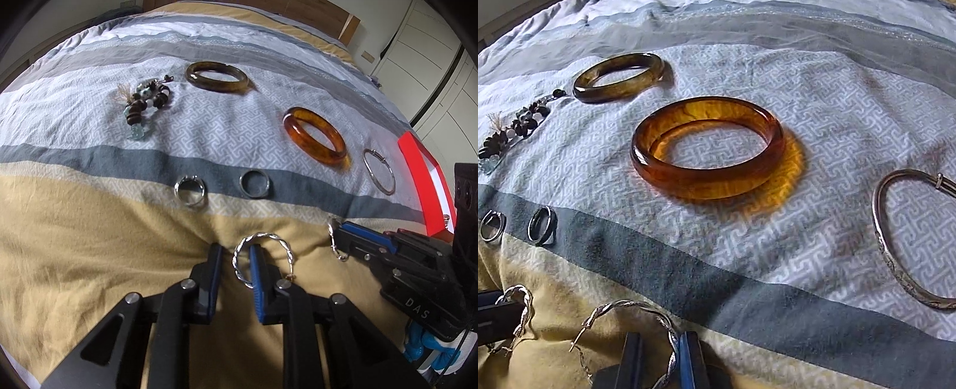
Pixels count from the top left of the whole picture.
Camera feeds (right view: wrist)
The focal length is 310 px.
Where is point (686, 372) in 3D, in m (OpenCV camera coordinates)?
(-0.007, 0.049, 0.077)

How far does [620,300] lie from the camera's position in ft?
0.335

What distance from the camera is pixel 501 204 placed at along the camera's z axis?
0.155m

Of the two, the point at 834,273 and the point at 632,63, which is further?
the point at 632,63

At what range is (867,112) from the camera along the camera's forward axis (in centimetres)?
16.6

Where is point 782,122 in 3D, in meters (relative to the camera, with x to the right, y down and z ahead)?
(0.036, -0.040, 0.167)

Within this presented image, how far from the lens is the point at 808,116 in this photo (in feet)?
0.552

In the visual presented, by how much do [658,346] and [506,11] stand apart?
1758mm

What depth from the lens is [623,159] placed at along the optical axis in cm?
15.6

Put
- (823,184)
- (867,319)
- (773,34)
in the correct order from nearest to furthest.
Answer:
(867,319) → (823,184) → (773,34)

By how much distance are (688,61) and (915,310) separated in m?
0.222

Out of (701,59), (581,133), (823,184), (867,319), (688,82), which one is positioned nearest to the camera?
(867,319)

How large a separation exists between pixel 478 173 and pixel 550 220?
115mm

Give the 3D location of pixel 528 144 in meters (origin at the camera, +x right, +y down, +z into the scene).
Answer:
(-0.132, -0.042, 0.196)

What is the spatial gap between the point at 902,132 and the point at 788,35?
0.156 metres

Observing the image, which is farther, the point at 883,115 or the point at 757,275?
the point at 883,115

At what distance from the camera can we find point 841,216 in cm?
11.9

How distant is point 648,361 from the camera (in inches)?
3.64

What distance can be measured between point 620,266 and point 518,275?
5.2 centimetres

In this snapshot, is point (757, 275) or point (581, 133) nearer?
point (757, 275)

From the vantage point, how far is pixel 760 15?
33.6cm

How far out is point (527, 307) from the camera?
0.104m

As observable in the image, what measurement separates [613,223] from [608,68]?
0.187 meters
